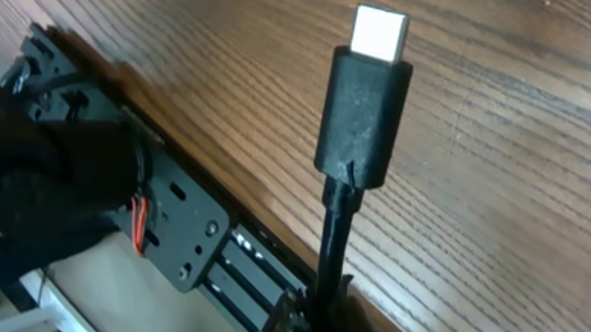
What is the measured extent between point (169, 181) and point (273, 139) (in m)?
0.08

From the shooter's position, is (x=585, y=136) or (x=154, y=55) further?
(x=154, y=55)

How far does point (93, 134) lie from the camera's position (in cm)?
31.3

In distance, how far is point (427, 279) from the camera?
284 millimetres

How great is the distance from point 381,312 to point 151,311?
139.9cm

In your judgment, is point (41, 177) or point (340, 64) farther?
point (41, 177)

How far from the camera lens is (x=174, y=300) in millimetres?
1517

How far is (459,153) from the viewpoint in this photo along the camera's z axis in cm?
27.0

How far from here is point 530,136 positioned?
0.25 m

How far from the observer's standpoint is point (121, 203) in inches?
13.14

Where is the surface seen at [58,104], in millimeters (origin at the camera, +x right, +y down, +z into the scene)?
(-180, -48, 389)

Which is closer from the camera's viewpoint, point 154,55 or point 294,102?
point 294,102

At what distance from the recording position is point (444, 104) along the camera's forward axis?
0.27 metres

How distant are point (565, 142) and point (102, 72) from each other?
33.5cm

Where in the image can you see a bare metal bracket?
(177, 224)

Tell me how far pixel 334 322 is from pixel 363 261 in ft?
0.73

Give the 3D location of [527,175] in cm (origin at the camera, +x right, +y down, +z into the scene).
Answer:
(12.3, 0.5, 25.3)

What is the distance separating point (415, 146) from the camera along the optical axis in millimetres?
282
